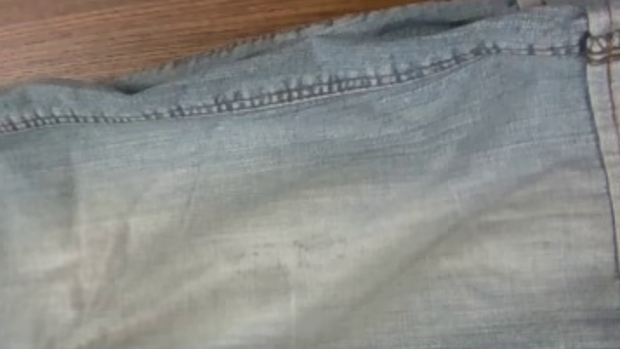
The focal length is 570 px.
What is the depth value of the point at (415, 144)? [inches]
9.8 in.

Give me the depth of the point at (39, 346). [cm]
28.9 cm.

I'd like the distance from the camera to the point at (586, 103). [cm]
23.8 cm.

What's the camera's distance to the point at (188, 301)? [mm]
272 mm.

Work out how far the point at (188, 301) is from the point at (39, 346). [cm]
9.5 cm.

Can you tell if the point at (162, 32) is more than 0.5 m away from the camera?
Nope.

